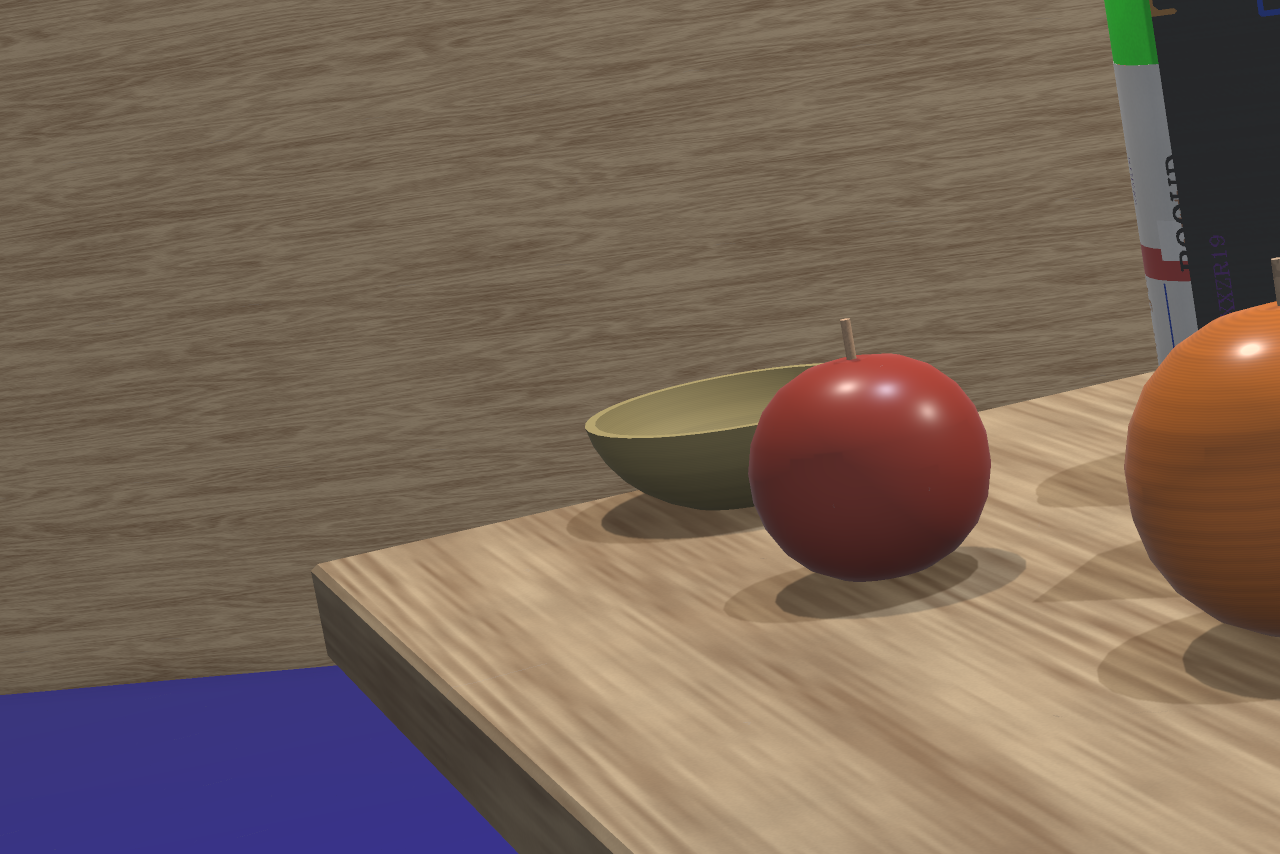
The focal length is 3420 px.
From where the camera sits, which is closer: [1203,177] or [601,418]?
[1203,177]

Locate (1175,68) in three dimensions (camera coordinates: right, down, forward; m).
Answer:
(0.129, -0.086, 0.823)

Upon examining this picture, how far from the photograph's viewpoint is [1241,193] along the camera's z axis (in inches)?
32.37

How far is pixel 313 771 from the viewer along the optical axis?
13.411 ft

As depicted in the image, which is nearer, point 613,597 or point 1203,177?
point 1203,177

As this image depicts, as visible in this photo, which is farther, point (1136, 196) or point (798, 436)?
point (1136, 196)

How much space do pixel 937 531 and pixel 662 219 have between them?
11.412 ft

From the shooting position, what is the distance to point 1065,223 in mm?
4147

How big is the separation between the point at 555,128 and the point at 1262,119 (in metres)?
3.534

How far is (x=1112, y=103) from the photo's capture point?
4095 mm

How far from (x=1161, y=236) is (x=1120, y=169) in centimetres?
323.0

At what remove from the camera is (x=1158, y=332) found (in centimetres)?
93.5

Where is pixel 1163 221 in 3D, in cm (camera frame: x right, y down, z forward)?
(14.0, -5.5, 91.8)

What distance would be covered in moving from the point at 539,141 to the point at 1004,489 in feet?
11.233

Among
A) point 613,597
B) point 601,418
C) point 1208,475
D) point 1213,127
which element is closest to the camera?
point 1208,475

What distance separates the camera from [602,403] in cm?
439.2

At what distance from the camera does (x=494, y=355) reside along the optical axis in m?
4.424

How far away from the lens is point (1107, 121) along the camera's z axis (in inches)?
161.50

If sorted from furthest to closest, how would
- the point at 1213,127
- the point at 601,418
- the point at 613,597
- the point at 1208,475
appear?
the point at 601,418, the point at 613,597, the point at 1213,127, the point at 1208,475

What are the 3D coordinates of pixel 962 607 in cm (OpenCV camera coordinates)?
(7.8, 4.3, 82.2)

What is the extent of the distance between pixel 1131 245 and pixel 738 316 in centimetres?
50.8

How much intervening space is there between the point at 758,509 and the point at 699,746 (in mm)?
127

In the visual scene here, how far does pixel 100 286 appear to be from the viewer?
4583mm
